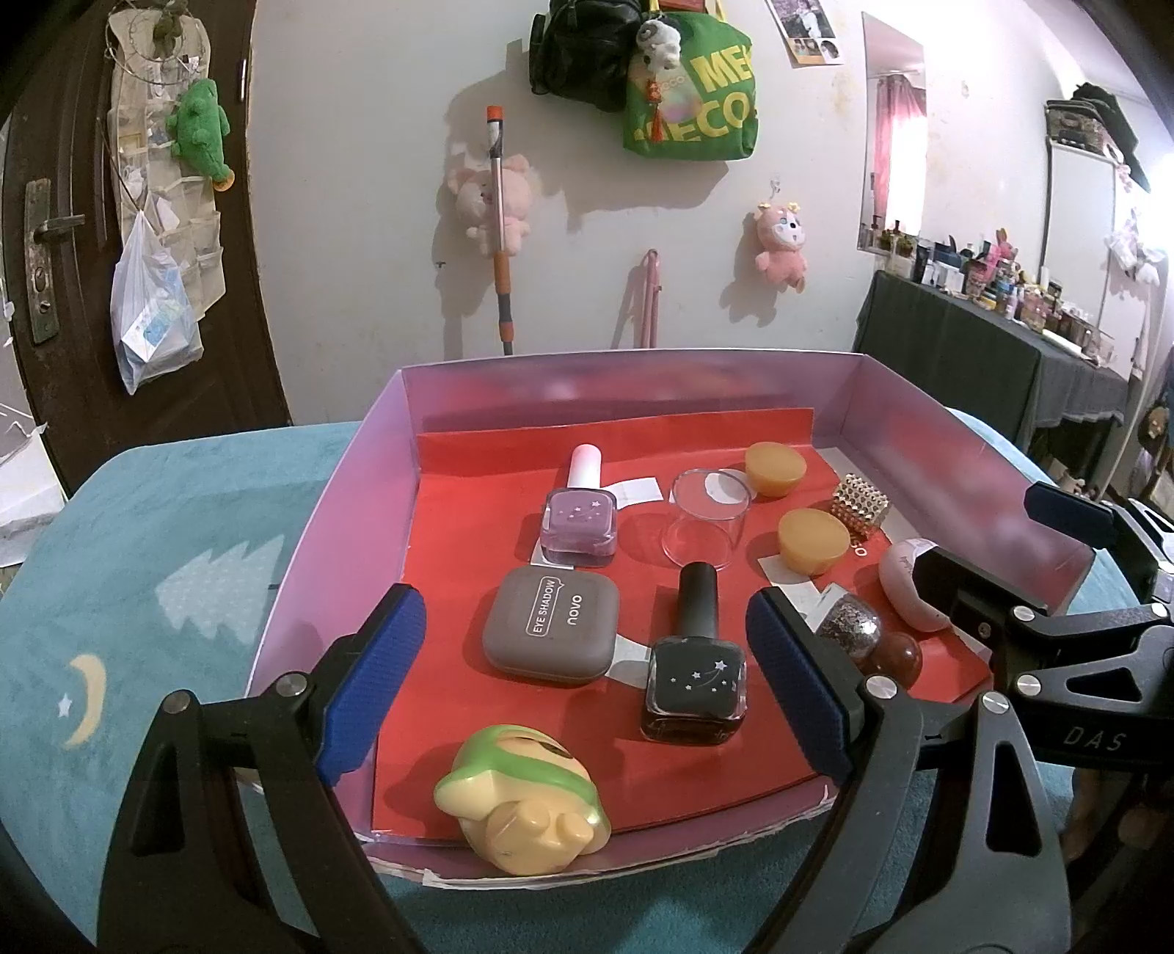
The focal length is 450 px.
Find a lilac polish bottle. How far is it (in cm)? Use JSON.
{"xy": [580, 511], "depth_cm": 20.9}
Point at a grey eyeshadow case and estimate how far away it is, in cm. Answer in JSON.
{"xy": [552, 621], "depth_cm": 15.9}
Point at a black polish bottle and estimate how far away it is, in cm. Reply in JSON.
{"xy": [695, 697], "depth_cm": 12.9}
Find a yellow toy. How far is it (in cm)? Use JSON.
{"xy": [523, 800], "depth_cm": 8.1}
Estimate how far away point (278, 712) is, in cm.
5.7
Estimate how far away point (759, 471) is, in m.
0.238
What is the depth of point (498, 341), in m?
1.162
